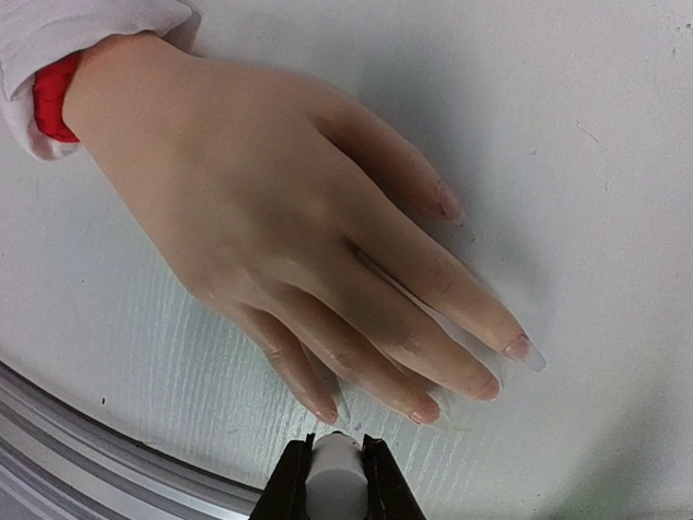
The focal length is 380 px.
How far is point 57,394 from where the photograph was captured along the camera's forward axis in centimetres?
15.2

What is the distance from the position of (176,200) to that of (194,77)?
0.143 ft

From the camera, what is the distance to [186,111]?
0.354 feet

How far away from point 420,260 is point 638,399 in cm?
14.4

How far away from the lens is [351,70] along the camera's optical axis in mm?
139

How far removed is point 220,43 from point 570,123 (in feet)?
0.511

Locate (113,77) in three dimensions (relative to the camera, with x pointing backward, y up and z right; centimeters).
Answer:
(-10.2, 6.3, -8.0)

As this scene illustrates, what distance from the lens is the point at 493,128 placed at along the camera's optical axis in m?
0.137

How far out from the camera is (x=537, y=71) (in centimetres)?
13.5

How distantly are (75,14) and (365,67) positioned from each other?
0.111 m

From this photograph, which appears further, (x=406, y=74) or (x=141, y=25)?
(x=406, y=74)

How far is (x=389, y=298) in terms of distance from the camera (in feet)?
0.373

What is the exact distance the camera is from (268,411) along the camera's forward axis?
0.147 m

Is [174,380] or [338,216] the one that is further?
[174,380]

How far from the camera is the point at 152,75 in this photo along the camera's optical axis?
0.106m

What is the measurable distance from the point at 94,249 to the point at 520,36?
215 millimetres

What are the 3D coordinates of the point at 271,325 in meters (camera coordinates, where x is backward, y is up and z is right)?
(-0.125, -0.022, -0.025)

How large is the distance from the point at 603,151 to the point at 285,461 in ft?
0.556

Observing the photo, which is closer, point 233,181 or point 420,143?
point 233,181

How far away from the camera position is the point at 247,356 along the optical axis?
5.74 inches

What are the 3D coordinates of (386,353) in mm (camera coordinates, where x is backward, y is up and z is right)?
(-120, -30, 13)
